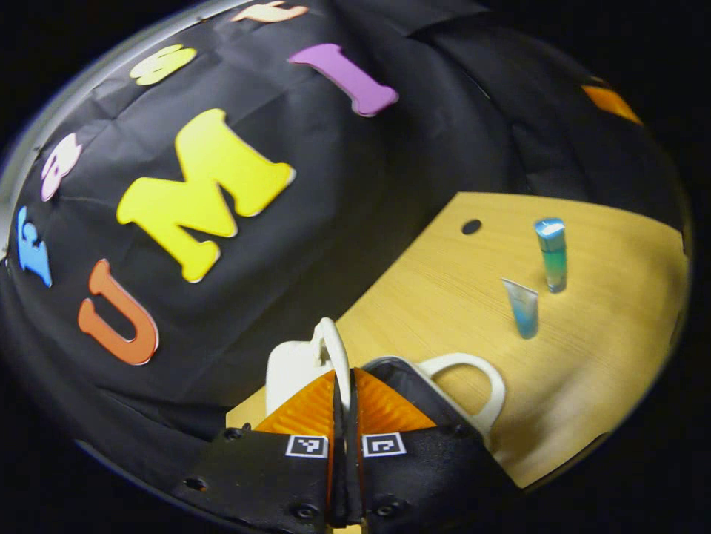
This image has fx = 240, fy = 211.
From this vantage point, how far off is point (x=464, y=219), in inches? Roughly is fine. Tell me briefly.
The estimated depth of point (x=464, y=219) from the camera is 23in.
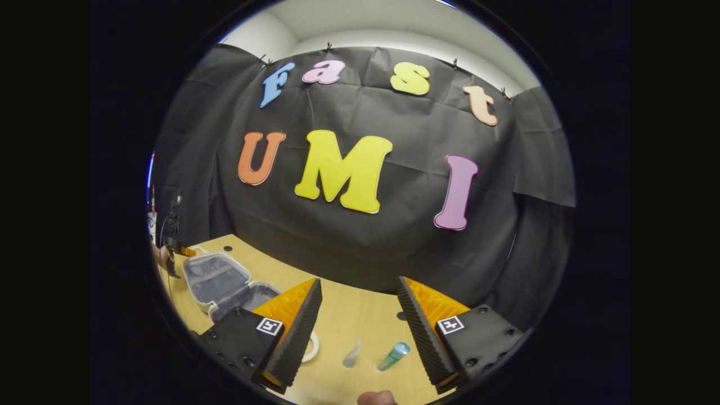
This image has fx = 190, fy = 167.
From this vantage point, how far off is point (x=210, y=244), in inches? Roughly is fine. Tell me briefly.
The estimated depth of point (x=210, y=244) from the camera is 27in.
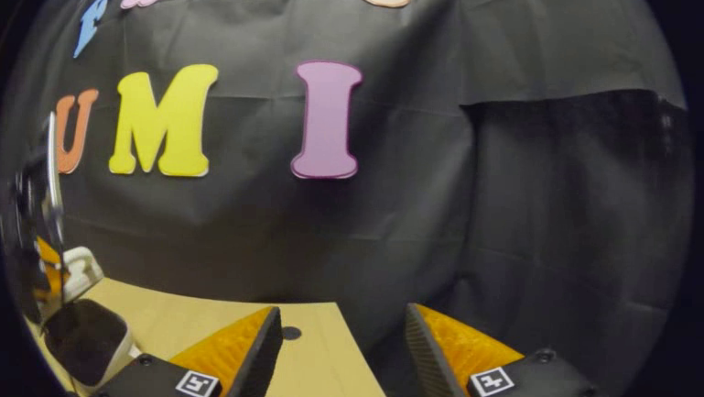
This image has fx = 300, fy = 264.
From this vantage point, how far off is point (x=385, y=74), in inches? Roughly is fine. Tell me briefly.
The estimated depth of point (x=385, y=74) from the camera is 29in.
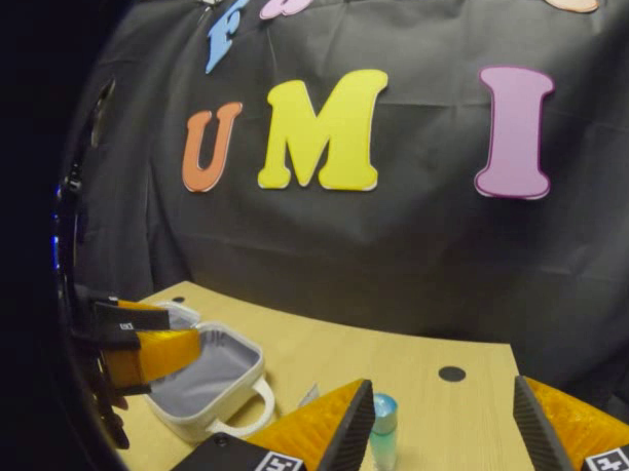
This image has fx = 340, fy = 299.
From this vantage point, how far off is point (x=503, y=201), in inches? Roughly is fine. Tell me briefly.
The estimated depth of point (x=503, y=201) from the camera is 24in.
